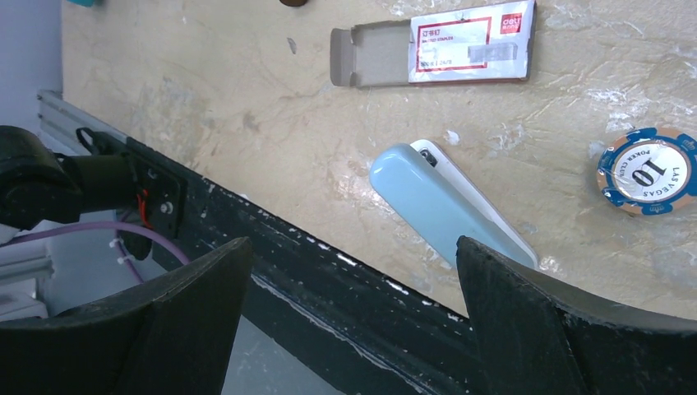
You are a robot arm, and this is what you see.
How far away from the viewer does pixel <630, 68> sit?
about 0.171 meters
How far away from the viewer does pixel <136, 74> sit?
about 0.407 meters
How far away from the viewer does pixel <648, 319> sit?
about 0.066 meters
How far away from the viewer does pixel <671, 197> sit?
about 0.157 meters
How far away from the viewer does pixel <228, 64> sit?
about 0.322 meters
